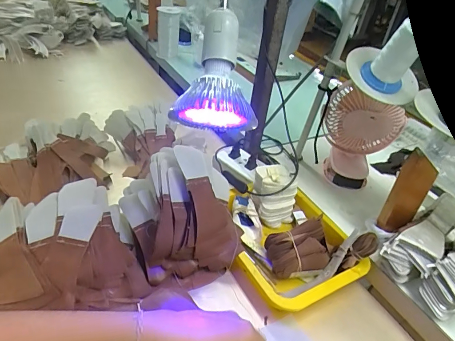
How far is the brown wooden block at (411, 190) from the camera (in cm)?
54.1
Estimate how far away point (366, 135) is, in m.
0.652
